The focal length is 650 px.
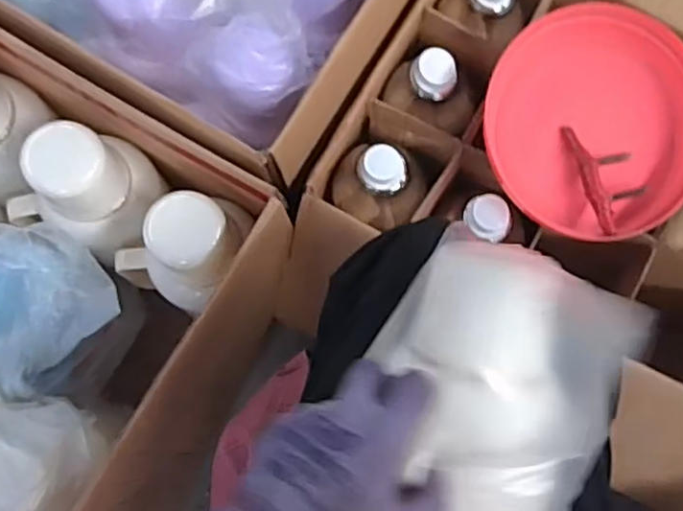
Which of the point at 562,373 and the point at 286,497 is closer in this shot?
the point at 286,497

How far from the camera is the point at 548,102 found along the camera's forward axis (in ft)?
2.207

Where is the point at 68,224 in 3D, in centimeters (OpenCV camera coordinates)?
(-28.5, -2.8, 75.7)

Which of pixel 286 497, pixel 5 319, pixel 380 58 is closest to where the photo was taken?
pixel 286 497

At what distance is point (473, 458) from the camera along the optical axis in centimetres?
35.5

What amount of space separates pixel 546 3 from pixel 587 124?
0.551 ft

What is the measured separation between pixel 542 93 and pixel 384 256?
0.295 meters

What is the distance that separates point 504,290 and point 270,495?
0.573 ft

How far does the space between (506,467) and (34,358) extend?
0.517 metres

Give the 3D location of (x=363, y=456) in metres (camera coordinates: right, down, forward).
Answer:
(0.011, 0.095, 0.300)

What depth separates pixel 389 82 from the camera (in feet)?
2.499

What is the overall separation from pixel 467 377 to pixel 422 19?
49.7cm

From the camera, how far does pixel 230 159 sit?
65.8 centimetres

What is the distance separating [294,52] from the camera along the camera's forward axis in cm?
64.5

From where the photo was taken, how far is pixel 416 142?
0.740m

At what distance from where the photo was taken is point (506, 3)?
2.448ft

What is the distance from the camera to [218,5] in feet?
2.207

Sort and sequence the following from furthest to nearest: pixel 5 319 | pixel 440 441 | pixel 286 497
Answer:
1. pixel 5 319
2. pixel 440 441
3. pixel 286 497

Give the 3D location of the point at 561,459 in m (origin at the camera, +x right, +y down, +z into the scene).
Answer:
(0.131, 0.121, 0.363)

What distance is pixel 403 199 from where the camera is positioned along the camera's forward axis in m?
0.737
